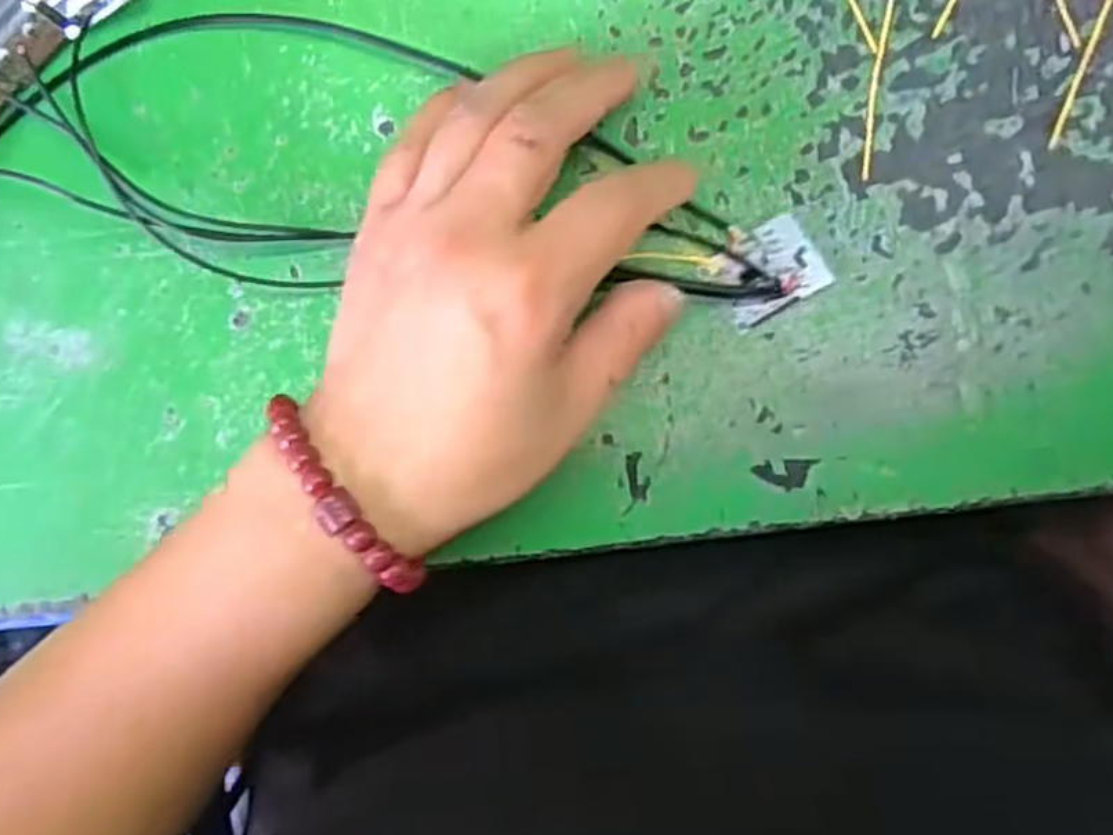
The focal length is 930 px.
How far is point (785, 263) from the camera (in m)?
0.277
